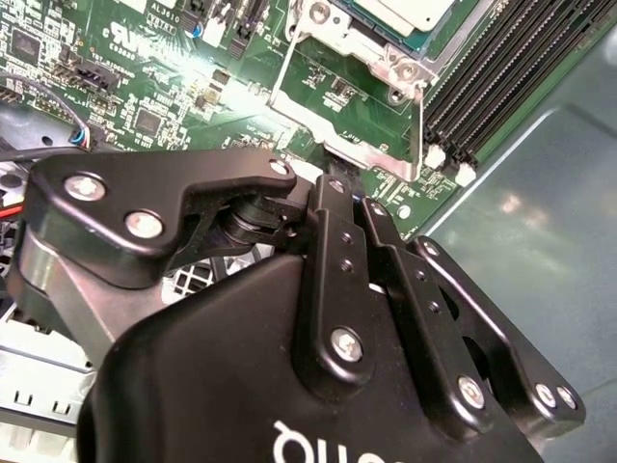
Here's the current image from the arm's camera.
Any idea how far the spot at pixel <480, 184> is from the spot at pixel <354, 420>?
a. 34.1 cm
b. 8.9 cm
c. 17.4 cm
c
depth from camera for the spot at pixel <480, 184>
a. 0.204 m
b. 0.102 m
a
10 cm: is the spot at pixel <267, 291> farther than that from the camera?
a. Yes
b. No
b
